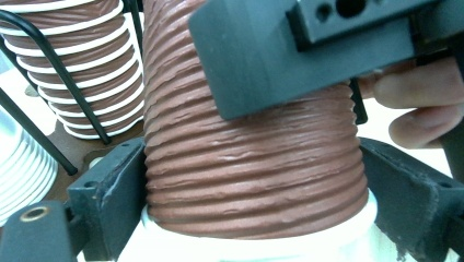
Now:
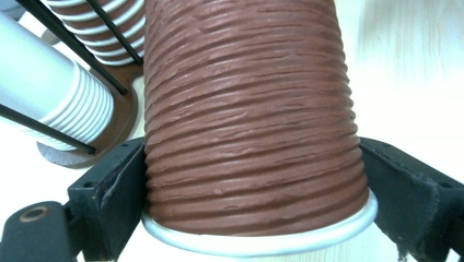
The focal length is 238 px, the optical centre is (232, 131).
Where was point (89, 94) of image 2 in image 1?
[18, 171]
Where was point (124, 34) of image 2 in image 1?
[97, 112]
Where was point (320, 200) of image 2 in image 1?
moved
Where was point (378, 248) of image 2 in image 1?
out of view
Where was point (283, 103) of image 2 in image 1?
moved
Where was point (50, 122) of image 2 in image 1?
out of view
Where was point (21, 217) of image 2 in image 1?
on the gripper
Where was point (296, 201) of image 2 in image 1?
moved
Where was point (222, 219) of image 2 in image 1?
moved
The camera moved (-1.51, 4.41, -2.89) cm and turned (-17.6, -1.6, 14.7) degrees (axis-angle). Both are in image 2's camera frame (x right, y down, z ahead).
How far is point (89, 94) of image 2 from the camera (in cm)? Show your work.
Same point in image 1: (18, 171)
Lens distortion: small
Without the rotation = (18, 171) rotated by (17.6, 1.6, -14.7) degrees = (44, 147)
Parallax in y = 147 − 94 = 53 px
Pixels from centre = 147 − 131 = 16 px
Depth = (focal length × move down − pixels from centre × move ahead) / parallax = (238 × 4.41 − 16 × (-2.89)) / 53 = (1049.58 − (-46.24)) / 53 = 1095.82 / 53 = 20.7 cm
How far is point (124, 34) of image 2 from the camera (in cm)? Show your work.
Same point in image 1: (97, 112)
Lens distortion: small
Without the rotation = (97, 112) rotated by (17.6, 1.6, -14.7) degrees = (89, 73)
Parallax in y = 73 − 34 = 39 px
Pixels from centre = 73 − 131 = -58 px
Depth = (focal length × move down − pixels from centre × move ahead) / parallax = (238 × 4.41 − (-58) × (-2.89)) / 39 = (1049.58 − 167.62) / 39 = 881.96 / 39 = 22.6 cm
